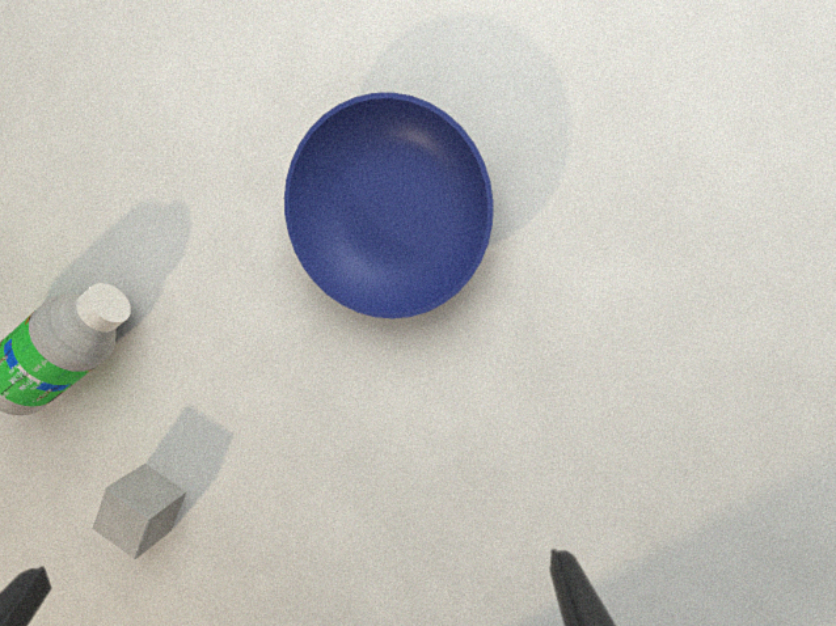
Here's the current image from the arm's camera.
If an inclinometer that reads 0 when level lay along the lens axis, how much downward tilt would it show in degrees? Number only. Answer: 68
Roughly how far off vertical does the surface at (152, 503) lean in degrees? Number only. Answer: 0
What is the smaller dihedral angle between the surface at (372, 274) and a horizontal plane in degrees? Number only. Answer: 32
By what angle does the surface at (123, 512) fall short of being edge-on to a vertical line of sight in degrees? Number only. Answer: 90
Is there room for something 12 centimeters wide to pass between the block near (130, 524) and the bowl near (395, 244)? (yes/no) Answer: Yes
